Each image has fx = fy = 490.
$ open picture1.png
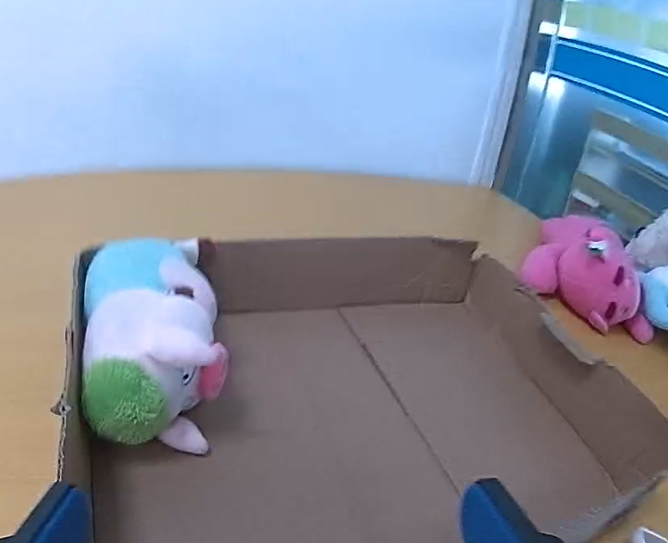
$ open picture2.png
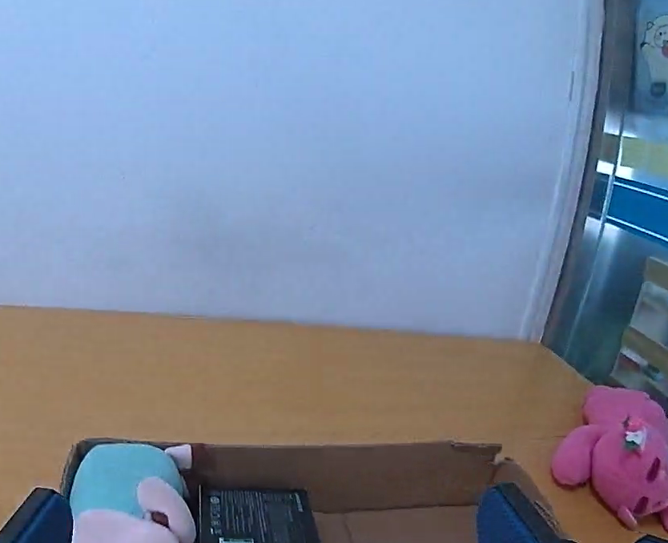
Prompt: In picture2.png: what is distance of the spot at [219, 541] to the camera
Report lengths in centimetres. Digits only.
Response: 34.2

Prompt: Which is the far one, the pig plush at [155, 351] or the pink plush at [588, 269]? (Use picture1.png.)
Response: pink plush

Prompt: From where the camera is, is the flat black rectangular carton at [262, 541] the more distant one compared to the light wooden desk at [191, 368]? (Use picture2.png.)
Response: no

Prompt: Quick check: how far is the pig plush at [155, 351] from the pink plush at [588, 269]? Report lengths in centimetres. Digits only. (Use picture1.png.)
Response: 59.3

